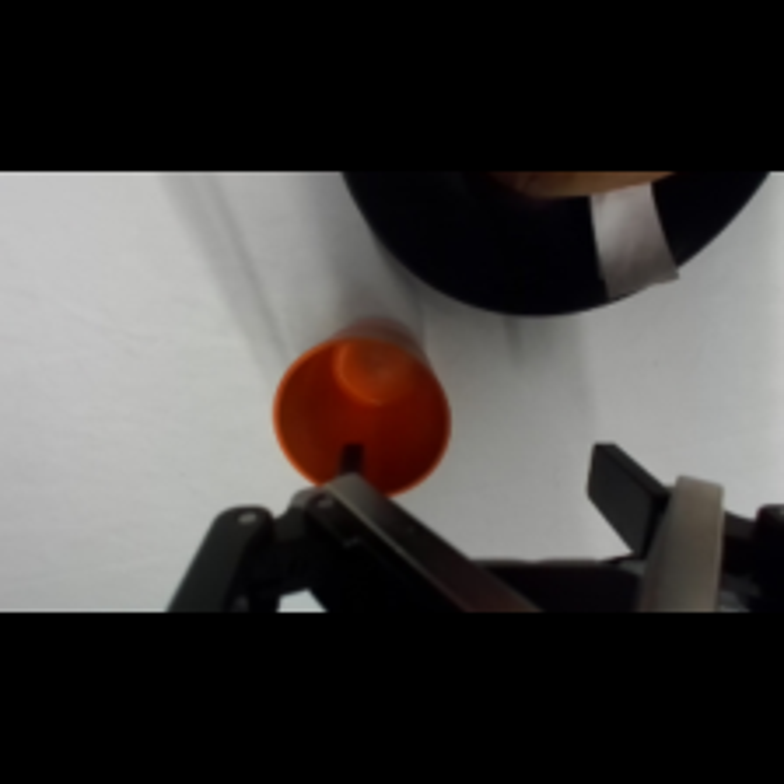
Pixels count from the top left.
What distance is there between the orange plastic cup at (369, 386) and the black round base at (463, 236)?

Approx. 0.104 metres.

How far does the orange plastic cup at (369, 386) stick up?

Approx. 0.077 metres.

